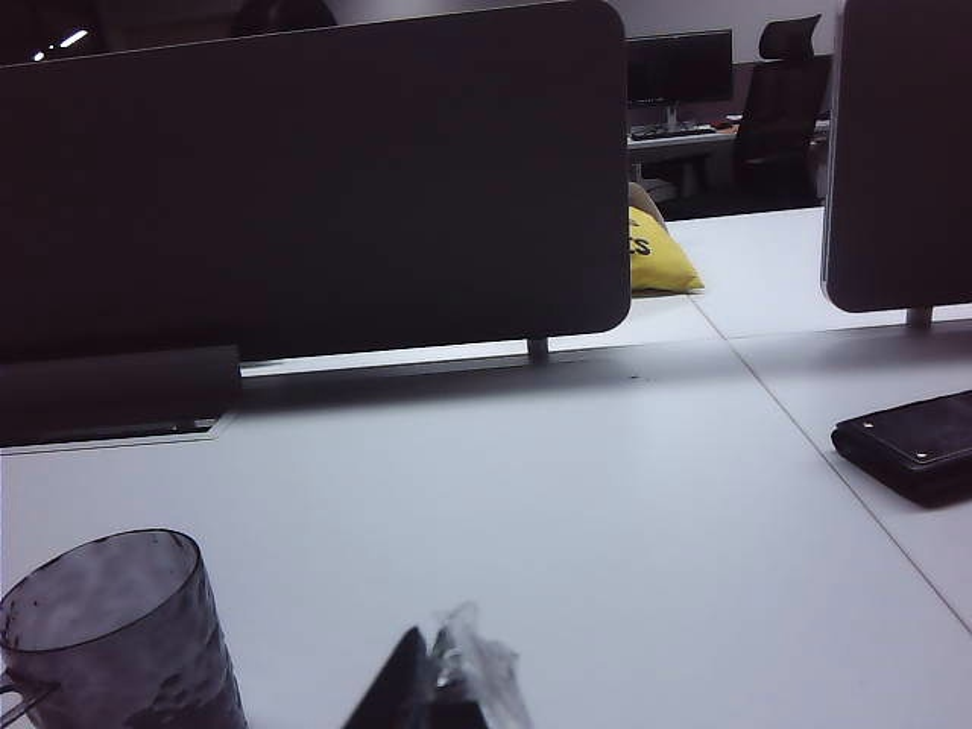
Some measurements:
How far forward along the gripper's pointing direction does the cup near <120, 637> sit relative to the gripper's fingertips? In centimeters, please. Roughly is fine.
around 10 cm
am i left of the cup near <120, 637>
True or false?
false
